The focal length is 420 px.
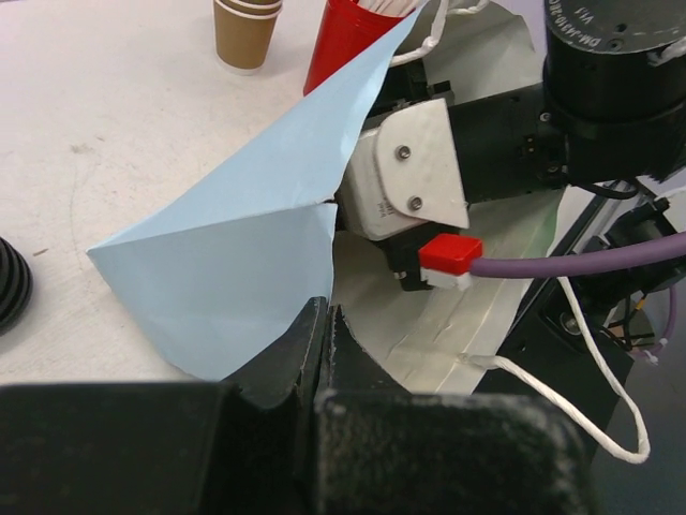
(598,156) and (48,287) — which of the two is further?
(48,287)

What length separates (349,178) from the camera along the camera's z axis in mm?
161

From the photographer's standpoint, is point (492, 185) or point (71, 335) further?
point (71, 335)

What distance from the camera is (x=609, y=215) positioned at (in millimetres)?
640

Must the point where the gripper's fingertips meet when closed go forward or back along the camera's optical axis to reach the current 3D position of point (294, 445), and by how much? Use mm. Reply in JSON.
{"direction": "back", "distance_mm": 93}

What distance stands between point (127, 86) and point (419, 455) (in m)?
0.58

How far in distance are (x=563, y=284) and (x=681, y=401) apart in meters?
0.18

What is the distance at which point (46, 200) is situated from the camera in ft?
1.30

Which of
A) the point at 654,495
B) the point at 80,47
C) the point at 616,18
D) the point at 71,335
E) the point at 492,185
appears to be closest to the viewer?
the point at 616,18

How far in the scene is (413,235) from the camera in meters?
0.17

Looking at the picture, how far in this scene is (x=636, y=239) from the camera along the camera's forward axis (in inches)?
16.96

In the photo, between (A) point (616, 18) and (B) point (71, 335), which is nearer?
(A) point (616, 18)

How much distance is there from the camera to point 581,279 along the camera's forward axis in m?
0.52

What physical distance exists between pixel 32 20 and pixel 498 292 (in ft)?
2.05

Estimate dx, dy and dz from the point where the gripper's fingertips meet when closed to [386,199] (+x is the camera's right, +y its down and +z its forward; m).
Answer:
(0.022, -0.041, 0.012)

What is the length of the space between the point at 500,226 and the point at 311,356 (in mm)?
202

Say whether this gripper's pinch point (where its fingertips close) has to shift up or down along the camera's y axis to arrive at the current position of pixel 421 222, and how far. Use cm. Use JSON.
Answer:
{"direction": "up", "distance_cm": 3.3}

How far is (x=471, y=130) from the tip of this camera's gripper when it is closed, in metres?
0.13

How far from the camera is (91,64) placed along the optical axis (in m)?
0.50

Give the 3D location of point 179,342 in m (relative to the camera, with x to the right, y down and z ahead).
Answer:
(-0.112, 0.056, 0.292)

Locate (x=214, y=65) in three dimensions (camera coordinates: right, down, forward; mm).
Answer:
(-171, -266, 567)

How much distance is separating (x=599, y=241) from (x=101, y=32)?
2.356ft

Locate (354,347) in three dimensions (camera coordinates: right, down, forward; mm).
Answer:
(3, 20, 100)

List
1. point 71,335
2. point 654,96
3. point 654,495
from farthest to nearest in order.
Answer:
point 654,495 > point 71,335 > point 654,96

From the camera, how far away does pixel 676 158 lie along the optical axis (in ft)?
0.62

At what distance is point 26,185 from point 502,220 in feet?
1.40

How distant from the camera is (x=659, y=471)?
1.411 feet
